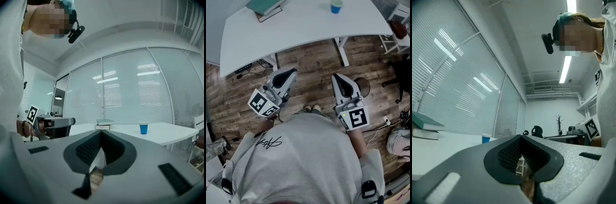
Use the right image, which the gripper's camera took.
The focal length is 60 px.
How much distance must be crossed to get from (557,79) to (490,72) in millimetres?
3022

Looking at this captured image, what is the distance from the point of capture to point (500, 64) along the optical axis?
4.815 feet

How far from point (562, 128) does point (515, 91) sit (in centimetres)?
290.4

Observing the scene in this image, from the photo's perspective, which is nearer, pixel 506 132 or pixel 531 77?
pixel 506 132

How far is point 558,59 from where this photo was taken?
6.394 ft

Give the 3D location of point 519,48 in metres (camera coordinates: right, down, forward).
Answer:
(0.162, -2.071, 2.068)

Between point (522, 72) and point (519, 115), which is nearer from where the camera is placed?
point (519, 115)

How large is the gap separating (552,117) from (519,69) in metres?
2.971

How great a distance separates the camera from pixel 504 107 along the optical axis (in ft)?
5.179

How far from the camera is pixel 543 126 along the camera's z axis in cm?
296.6

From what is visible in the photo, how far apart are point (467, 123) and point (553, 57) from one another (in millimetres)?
3145

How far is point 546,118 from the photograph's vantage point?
3088 mm

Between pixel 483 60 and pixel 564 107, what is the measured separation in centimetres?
397.5

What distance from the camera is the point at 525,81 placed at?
3603mm

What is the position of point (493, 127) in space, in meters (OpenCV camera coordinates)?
(-0.389, 0.475, 1.153)

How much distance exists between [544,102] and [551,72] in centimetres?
174.3

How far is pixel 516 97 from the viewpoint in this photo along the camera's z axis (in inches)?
94.57

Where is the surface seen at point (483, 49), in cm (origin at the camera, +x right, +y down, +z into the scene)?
(-59.1, -94.5, 95.8)

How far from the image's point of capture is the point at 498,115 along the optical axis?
4.353 feet

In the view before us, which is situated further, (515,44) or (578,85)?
(578,85)

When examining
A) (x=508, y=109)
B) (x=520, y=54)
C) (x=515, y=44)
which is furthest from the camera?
(x=520, y=54)

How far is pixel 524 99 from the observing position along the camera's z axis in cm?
337.2

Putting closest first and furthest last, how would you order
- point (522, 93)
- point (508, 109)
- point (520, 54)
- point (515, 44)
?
point (508, 109) < point (515, 44) < point (520, 54) < point (522, 93)
